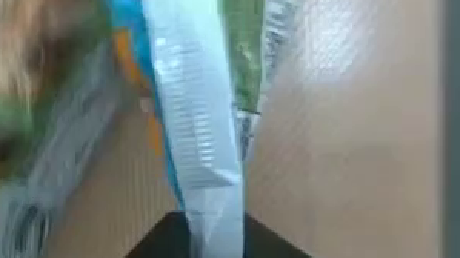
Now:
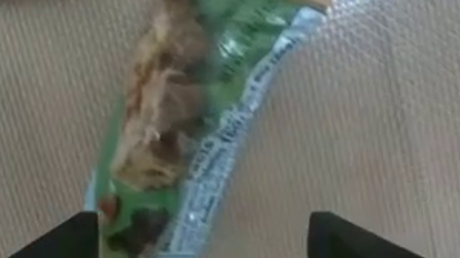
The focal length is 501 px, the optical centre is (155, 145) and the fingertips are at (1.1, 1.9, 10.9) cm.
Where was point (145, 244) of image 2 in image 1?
out of view
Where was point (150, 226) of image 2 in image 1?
out of view
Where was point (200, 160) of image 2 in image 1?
[77, 87]
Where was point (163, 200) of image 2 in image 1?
[21, 116]
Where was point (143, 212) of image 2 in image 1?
out of view
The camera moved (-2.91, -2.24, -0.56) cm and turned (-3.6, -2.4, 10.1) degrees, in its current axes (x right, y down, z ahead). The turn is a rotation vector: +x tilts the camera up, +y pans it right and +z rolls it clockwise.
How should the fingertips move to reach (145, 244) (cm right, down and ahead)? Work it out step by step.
Match in image 1: out of view, so can't triangulate
Estimated depth ≈ 12.2 cm
Right of the camera = (x - centre x) × depth / focal length = (145 - 155) × 12.2 / 501 = -0.2 cm
Down from the camera = (y - centre y) × depth / focal length = (244 - 145) × 12.2 / 501 = 2.4 cm
Offset = (right, down, depth) - fingertips = (-0.2, 2.4, 12.2) - (1.1, 1.9, 10.9) = (-1.3, 0.5, 1.3) cm
If I closed now, would that point be between the fingertips? maybe
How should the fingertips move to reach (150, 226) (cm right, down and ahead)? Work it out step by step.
Match in image 1: out of view, so can't triangulate
Estimated depth ≈ 12.1 cm
Right of the camera = (x - centre x) × depth / focal length = (150 - 155) × 12.1 / 501 = -0.1 cm
Down from the camera = (y - centre y) × depth / focal length = (226 - 145) × 12.1 / 501 = 2.0 cm
Offset = (right, down, depth) - fingertips = (-0.1, 2.0, 12.1) - (1.1, 1.9, 10.9) = (-1.2, 0.1, 1.2) cm
If I closed now, would that point be between the fingertips? maybe
